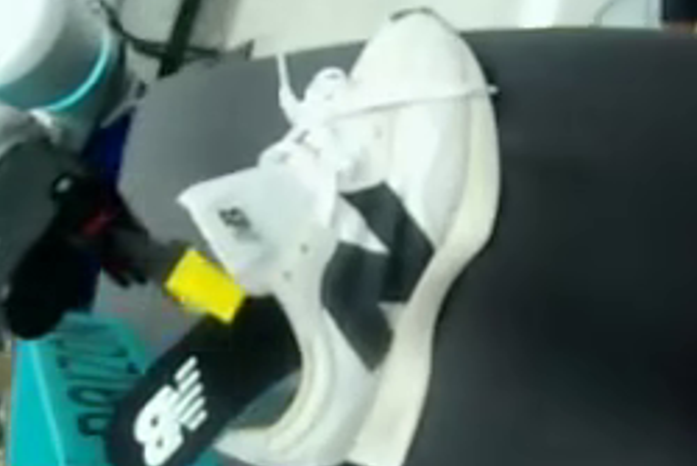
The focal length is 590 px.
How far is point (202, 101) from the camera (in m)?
0.74
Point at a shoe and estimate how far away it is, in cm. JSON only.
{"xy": [363, 213], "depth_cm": 31.6}
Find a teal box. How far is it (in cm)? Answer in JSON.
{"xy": [73, 372], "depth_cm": 63.5}
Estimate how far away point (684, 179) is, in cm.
23.3
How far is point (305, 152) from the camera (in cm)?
31.9
